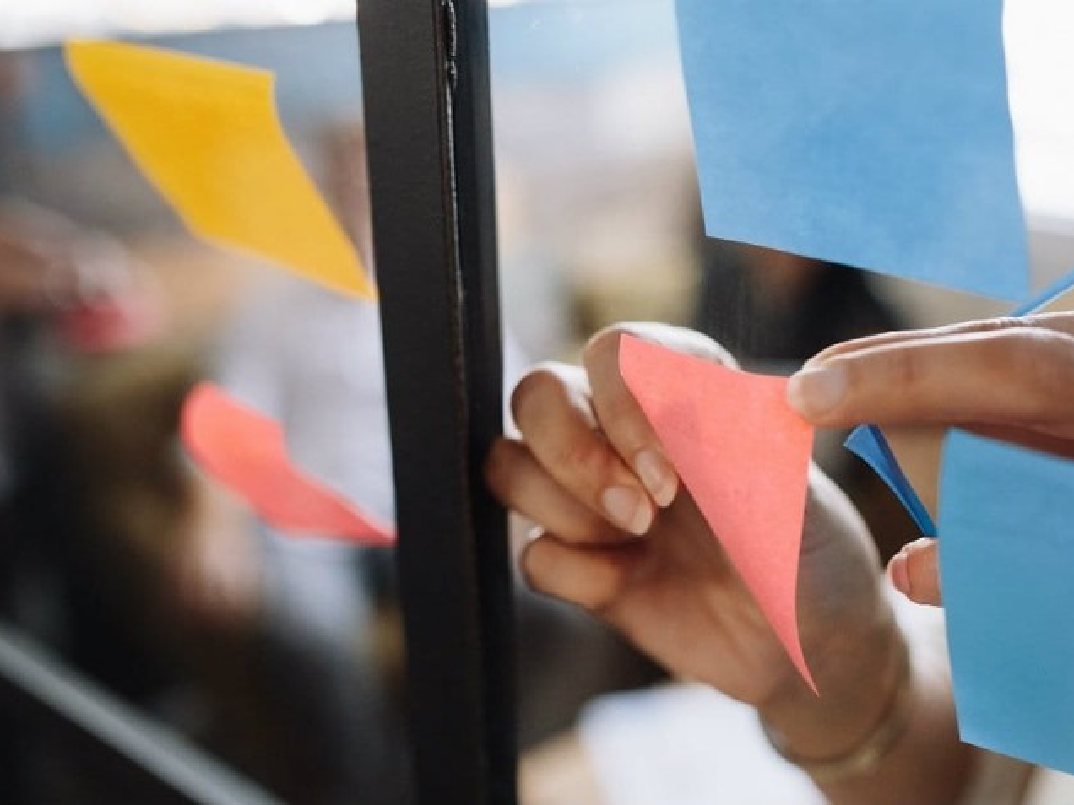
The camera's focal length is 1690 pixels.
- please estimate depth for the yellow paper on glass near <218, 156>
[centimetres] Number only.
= 41
